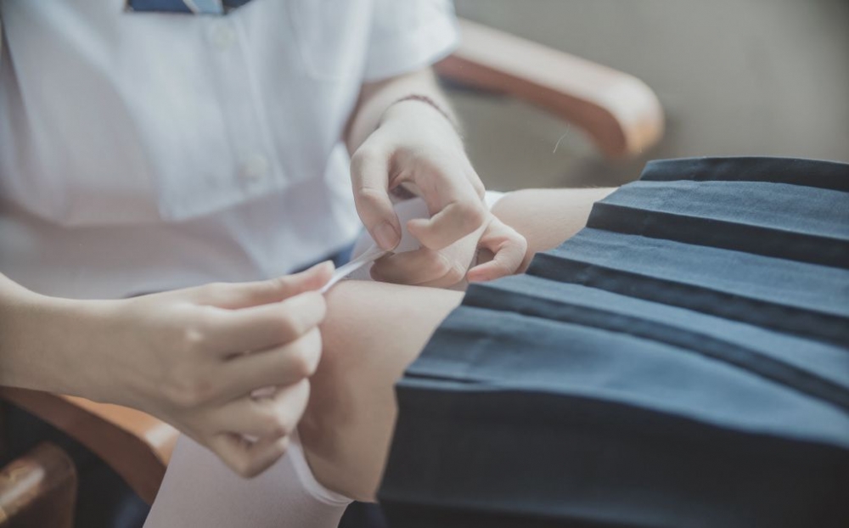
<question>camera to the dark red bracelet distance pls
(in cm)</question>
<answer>85.1 centimetres</answer>
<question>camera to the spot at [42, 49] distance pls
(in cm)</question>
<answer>76.0 centimetres</answer>
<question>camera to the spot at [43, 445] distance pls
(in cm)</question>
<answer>82.1 centimetres</answer>
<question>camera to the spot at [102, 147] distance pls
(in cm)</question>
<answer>79.3 centimetres</answer>
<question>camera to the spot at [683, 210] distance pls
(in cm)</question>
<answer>71.1 centimetres</answer>
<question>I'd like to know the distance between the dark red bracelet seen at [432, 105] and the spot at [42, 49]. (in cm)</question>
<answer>27.1 centimetres</answer>
